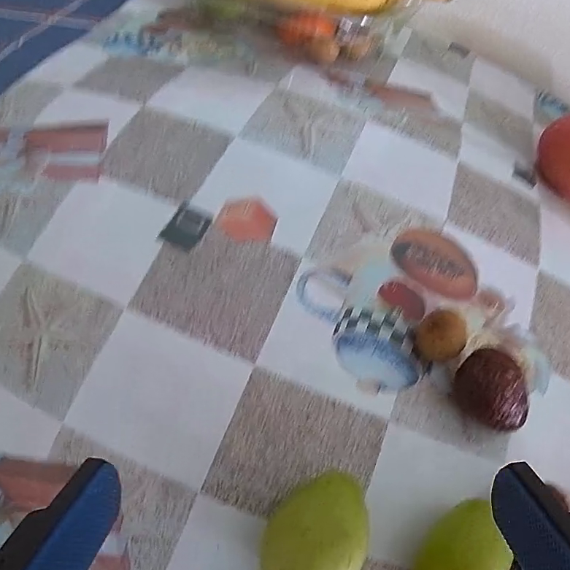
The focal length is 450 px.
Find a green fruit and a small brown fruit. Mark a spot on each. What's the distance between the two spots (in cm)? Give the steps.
Green fruit: at (317, 536), depth ≈ 13.9 cm
Small brown fruit: at (442, 335), depth ≈ 19.7 cm
Gap in the image plane ≈ 8.9 cm
Depth gap = 19.7 - 13.9 = 5.8 cm
Total distance = sqrt(gap in the image plane^2 + depth gap^2) = sqrt(8.9^2 + 5.8^2) = 10.6 cm
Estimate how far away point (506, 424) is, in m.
0.187
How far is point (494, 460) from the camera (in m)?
0.196
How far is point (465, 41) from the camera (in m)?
0.346
